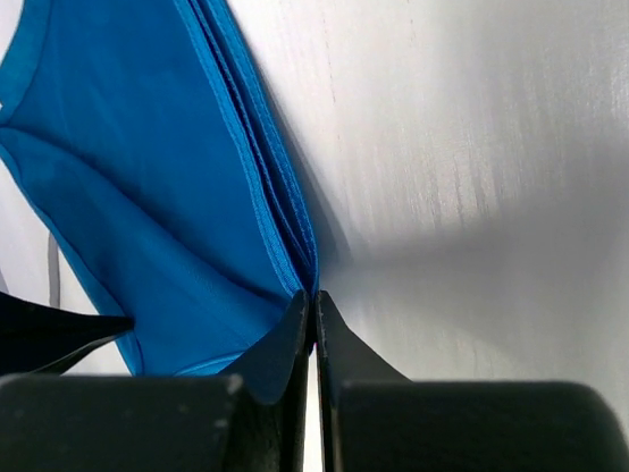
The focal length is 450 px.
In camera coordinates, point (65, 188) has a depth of 30.6 cm.
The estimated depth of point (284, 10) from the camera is 14.5 cm.
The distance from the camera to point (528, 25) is 9.9 cm.
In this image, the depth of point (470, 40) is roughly 10.8 cm.
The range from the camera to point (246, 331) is 20.8 cm.
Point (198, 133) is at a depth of 19.6 cm.
